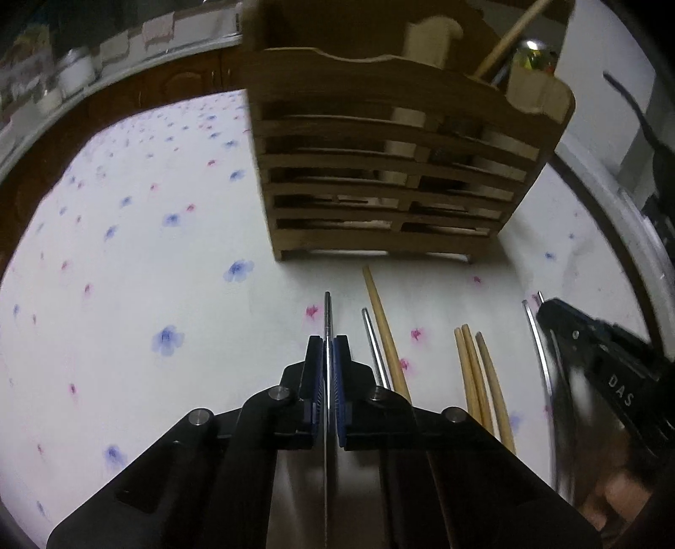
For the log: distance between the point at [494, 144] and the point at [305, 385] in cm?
12.4

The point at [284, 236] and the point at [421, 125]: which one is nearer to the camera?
point at [421, 125]

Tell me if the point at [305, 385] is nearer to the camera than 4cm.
no

